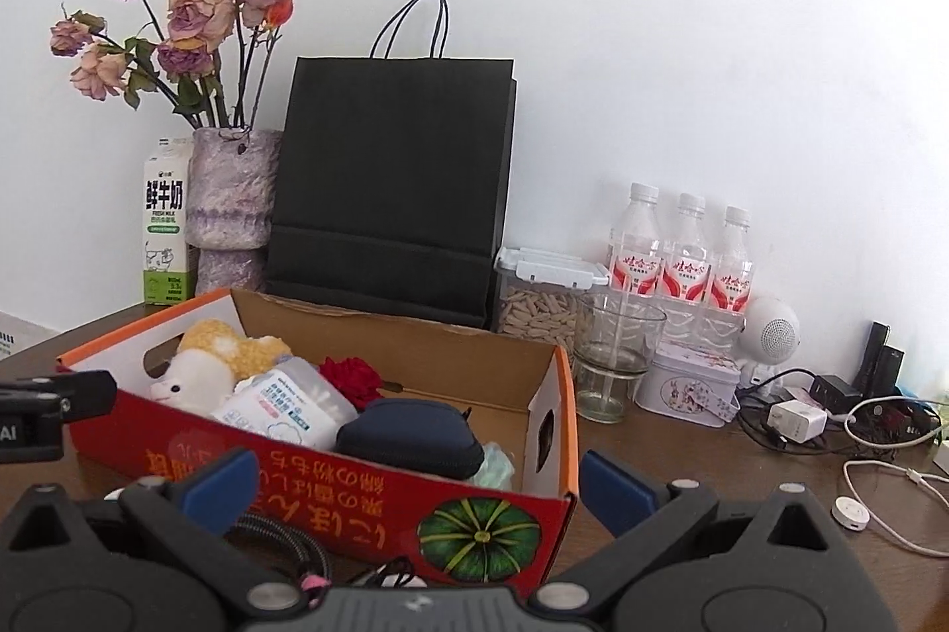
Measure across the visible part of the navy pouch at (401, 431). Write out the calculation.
True size ≈ 6.5 cm
Edge pixels: (351, 421), (482, 448)
Size in the image = sqrt((482 - 351)^2 + (448 - 421)^2) = 134 px
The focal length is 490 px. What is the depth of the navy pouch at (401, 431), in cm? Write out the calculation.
Depth = focal length * true size / size in the image = 490 * 6.5 / 134 = 23.8 cm
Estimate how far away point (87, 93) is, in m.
0.423
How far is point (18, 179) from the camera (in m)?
0.774
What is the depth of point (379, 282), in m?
0.524
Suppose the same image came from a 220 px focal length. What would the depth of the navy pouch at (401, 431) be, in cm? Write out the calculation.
Depth = focal length * true size / size in the image = 220 * 6.5 / 134 = 10.7 cm
